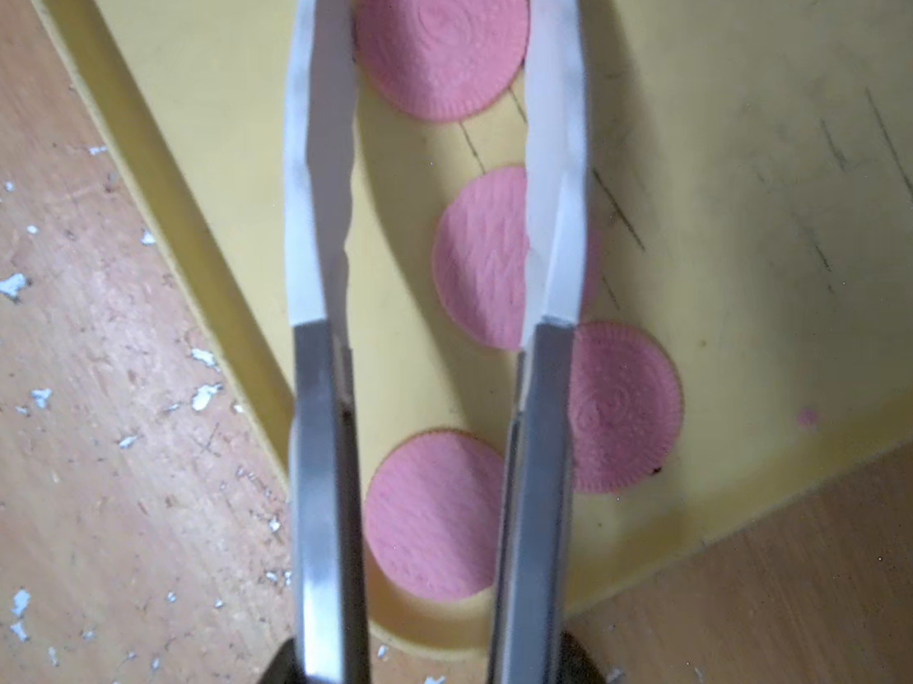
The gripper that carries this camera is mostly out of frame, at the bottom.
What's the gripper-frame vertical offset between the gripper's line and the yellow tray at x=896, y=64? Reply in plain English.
It's 8.6 centimetres up.
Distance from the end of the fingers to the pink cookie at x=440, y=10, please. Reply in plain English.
13.6 centimetres.
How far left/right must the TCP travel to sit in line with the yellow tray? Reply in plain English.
From here, 12.1 centimetres to the right.
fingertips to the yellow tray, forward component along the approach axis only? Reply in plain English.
Approx. 9.5 centimetres.
